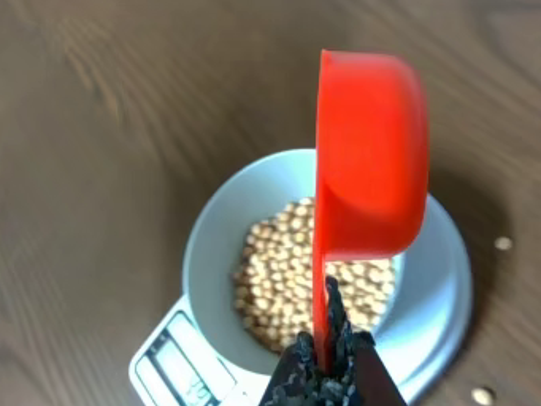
farther from camera (the spot at pixel <389, 200> vs the spot at pixel <5, 400>) ... spot at pixel <5, 400>
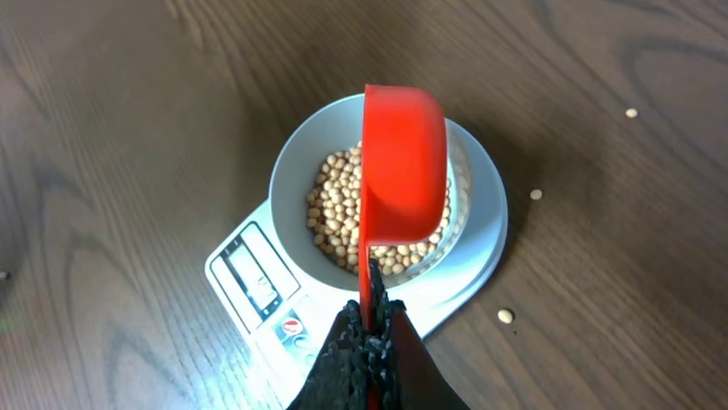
farther from camera (the spot at pixel <257, 69> vs the spot at pixel <292, 302>) ... spot at pixel <257, 69>
